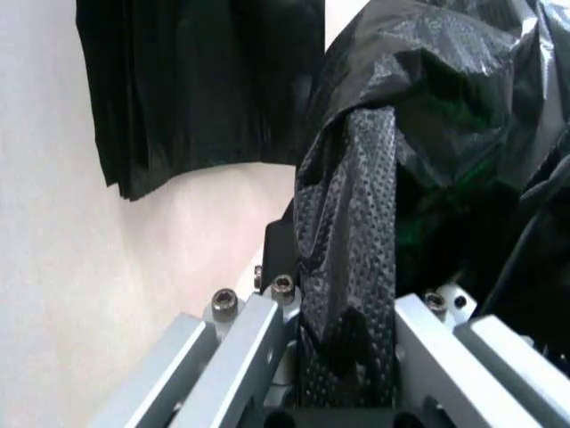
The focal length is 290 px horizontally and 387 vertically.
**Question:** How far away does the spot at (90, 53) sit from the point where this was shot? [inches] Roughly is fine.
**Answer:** Approximately 10 in.

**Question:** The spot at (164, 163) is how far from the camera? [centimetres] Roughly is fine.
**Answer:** Approximately 32 cm.

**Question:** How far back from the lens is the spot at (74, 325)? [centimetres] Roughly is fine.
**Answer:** Approximately 34 cm.

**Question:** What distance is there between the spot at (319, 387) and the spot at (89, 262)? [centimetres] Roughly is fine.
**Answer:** Approximately 35 cm.

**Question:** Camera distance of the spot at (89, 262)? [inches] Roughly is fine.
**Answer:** Approximately 13 in.

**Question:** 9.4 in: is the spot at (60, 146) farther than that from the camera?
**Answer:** Yes.

